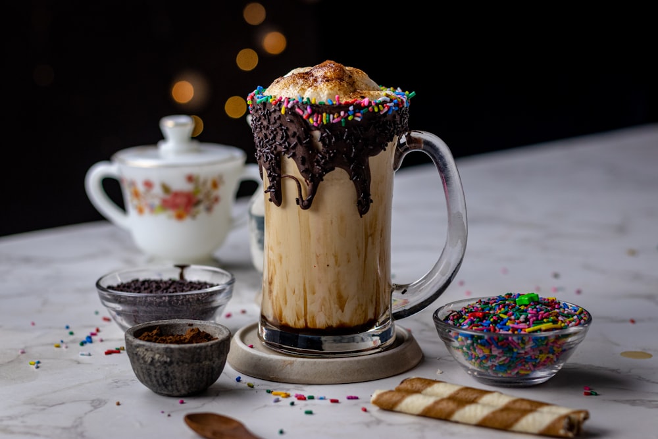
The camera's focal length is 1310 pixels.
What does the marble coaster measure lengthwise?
11.0 centimetres

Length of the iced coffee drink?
16.7 centimetres

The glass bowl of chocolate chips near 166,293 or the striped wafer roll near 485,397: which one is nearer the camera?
the striped wafer roll

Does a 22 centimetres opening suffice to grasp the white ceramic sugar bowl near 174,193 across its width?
yes

